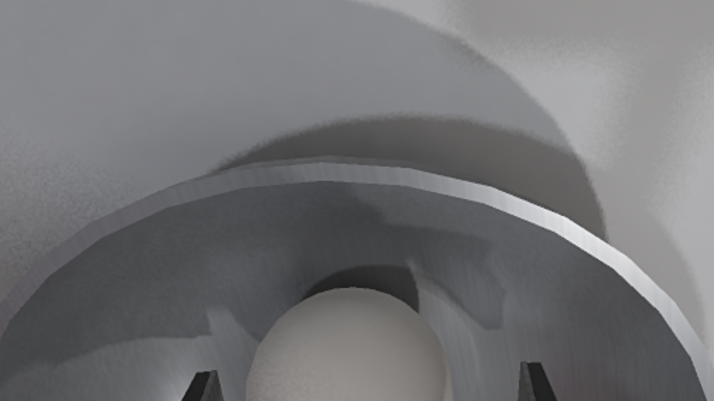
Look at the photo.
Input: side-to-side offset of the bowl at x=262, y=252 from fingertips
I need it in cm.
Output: 2.4 cm to the left
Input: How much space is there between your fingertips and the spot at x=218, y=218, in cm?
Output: Roughly 5.0 cm
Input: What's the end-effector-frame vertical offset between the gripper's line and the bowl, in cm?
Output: 2.4 cm up
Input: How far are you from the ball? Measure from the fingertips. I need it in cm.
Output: Roughly 2.7 cm
